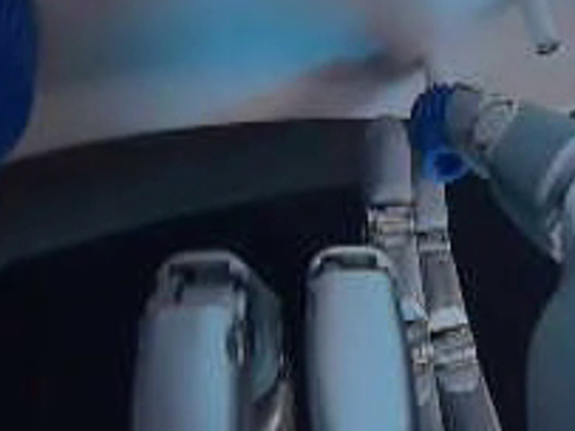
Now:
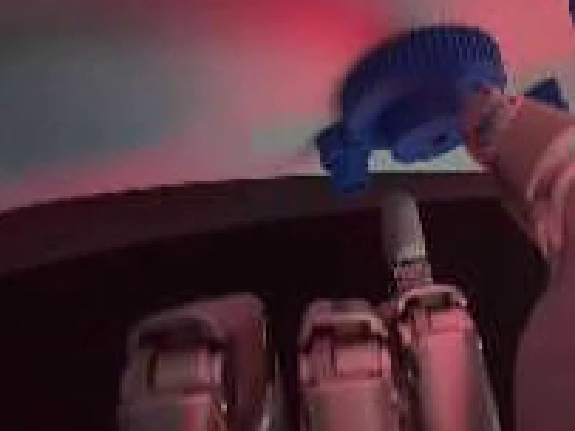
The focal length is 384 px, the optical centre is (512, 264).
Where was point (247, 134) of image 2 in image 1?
[336, 42]
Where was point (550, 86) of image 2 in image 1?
out of view
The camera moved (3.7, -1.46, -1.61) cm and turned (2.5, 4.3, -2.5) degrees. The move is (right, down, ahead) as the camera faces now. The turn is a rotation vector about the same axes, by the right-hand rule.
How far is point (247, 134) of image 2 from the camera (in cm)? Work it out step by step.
Match in image 1: (336, 42)
Lens distortion: too large to triangulate
Depth ≈ 11.6 cm
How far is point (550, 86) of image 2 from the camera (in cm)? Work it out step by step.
Match in image 1: out of view, so can't triangulate
Depth ≈ 17.9 cm
